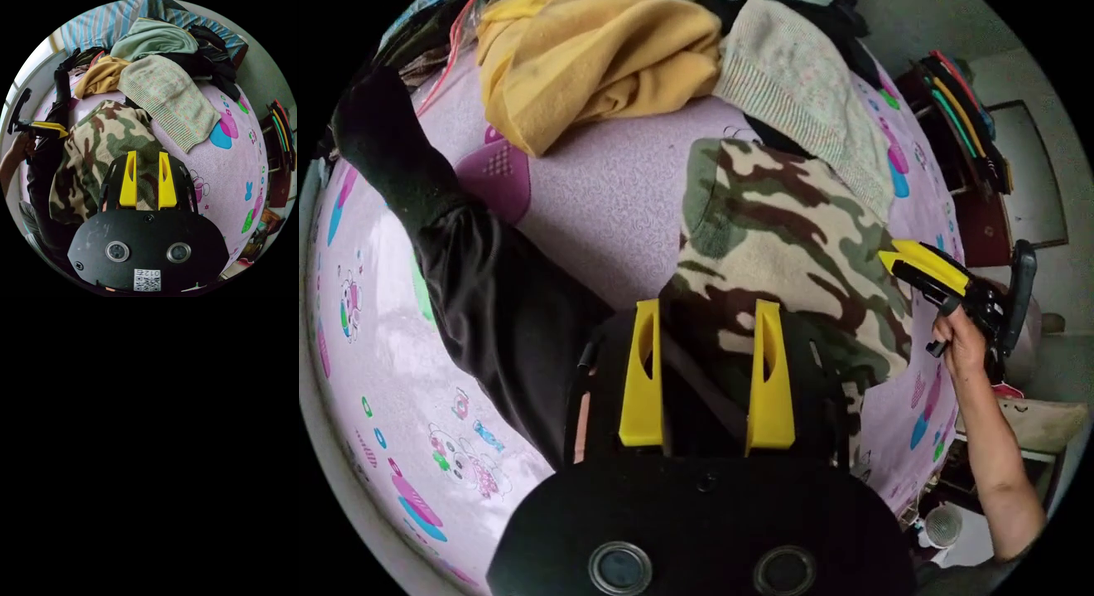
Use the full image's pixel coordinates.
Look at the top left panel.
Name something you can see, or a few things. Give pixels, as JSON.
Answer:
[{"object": "cream knit sweater", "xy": [167, 99]}, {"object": "mint garment", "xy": [154, 37]}, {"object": "pink printed bed sheet", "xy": [235, 167]}, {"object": "camouflage sweatshirt", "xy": [102, 142]}]

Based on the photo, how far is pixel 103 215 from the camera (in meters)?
0.043

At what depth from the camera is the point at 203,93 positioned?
427mm
